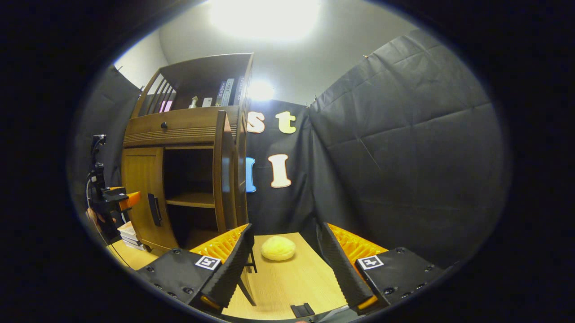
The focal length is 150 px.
### What's the 3D distance the spot at 187,85 to the spot at 295,233? Measure in inches.
54.1 inches

### Depth ordering question: the spot at 187,85 in front of the spot at 329,73 relative to the camera? Yes or no?
Yes

### Which is more close to camera, the spot at 391,107 or the spot at 307,111?
The spot at 391,107

### Depth to the spot at 293,268, please. Measure in inches.
19.9 inches

### Depth to the spot at 295,233, please. Measure in inches.
36.3 inches

### how far between the spot at 293,268 and the spot at 329,73
Measure in inches.
71.7 inches

### how about the spot at 191,181, is it farther than 10 inches from the camera
Yes or no?
Yes

### What is the true 3D distance from the spot at 191,181 to the spot at 307,111? Measure in inches.
52.3 inches

